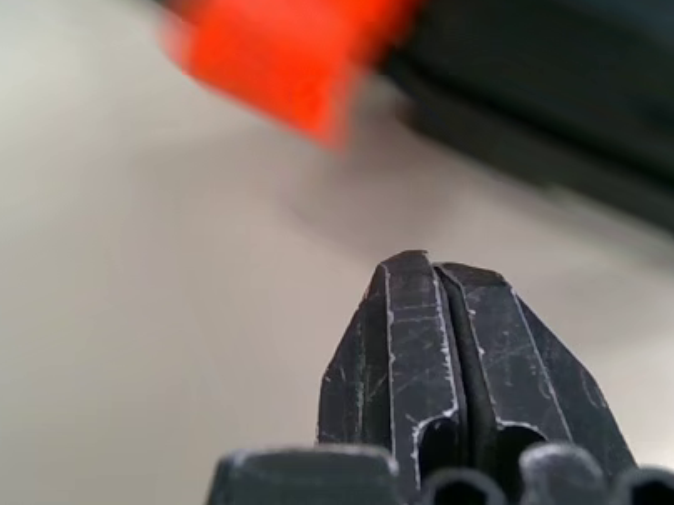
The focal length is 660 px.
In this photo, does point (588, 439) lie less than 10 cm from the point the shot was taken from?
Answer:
Yep
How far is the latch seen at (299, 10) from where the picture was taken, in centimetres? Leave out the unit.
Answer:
10.5
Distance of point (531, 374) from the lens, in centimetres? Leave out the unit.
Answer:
6.6
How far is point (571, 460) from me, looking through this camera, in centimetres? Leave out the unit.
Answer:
5.3
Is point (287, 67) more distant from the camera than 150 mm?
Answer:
Nope
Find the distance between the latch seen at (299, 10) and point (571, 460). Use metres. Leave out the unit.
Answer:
0.079
